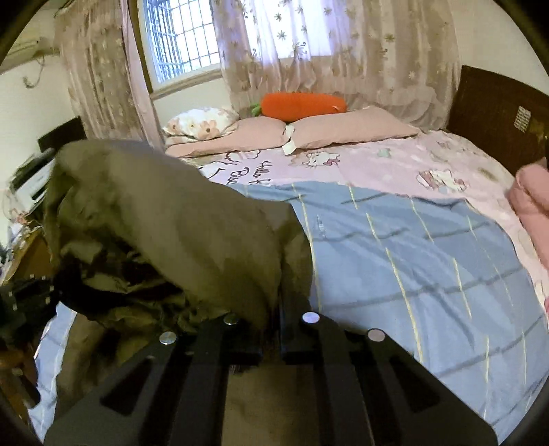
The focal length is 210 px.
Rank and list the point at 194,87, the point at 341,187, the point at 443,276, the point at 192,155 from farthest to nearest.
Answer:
1. the point at 194,87
2. the point at 192,155
3. the point at 341,187
4. the point at 443,276

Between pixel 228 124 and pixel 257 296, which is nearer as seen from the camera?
pixel 257 296

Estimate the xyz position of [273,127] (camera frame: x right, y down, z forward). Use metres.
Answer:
(0.012, -0.486, 0.994)

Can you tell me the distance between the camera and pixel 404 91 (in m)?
0.952

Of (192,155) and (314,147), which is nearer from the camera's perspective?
(314,147)

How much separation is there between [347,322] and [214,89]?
1.383m

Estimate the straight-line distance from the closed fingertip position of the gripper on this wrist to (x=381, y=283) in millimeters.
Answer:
293

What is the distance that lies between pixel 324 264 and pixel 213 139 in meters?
0.832

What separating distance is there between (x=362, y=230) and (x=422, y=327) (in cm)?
25.1

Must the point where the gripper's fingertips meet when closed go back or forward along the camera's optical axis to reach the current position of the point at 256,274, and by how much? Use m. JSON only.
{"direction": "back", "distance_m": 0.034}

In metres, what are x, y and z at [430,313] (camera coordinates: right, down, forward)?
(0.268, 0.151, 0.259)

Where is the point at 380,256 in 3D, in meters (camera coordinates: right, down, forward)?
(0.216, 0.066, 0.379)

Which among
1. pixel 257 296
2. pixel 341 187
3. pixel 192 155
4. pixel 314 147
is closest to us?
pixel 257 296

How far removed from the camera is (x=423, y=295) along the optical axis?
288mm

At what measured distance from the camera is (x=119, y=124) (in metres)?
1.086

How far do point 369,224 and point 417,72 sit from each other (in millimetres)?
1271

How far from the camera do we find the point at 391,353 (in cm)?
5.1

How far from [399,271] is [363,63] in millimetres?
1230

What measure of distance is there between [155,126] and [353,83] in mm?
1340

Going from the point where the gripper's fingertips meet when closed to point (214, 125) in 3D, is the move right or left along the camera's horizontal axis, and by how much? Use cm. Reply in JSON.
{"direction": "left", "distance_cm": 27.7}

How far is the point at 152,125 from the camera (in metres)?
1.200

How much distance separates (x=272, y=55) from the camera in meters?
0.929

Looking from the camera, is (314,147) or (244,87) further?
(244,87)

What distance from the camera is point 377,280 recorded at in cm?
34.2

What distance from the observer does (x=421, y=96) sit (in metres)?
0.930

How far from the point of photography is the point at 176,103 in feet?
3.806

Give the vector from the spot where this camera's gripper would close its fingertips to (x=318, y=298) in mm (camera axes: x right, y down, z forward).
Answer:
(79, 91, 211)
